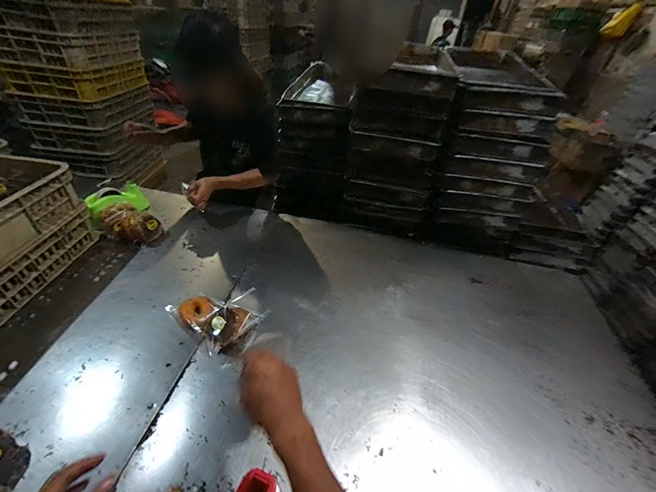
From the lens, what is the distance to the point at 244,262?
100.3 cm

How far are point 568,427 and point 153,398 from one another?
3.168ft

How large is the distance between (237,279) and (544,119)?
120.6cm

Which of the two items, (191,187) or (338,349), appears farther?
(191,187)

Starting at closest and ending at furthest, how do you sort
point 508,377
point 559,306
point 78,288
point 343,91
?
point 508,377, point 78,288, point 559,306, point 343,91

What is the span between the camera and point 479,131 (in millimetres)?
1103

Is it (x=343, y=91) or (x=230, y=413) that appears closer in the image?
(x=230, y=413)

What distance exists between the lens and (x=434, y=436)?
655mm

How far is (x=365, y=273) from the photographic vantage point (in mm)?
1012

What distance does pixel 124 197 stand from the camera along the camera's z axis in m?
1.09

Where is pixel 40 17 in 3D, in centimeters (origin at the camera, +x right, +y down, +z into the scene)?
(-113.6, -90.4, 116.6)

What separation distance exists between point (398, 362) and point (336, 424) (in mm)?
237

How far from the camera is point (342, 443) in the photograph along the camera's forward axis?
627 mm

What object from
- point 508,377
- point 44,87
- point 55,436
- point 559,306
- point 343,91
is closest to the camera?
point 55,436

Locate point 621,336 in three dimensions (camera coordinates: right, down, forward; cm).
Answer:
(171.1, 52.6, 172.0)

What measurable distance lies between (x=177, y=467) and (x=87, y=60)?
5.410 feet

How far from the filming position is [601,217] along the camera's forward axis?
2.18 metres

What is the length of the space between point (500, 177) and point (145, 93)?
197.3 cm

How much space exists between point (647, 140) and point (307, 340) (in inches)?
103.64

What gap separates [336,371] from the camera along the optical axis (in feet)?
2.49

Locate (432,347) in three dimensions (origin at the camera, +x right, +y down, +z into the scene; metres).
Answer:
(0.295, 0.288, 0.835)

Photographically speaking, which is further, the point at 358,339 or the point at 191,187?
the point at 191,187

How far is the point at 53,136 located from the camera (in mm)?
1410
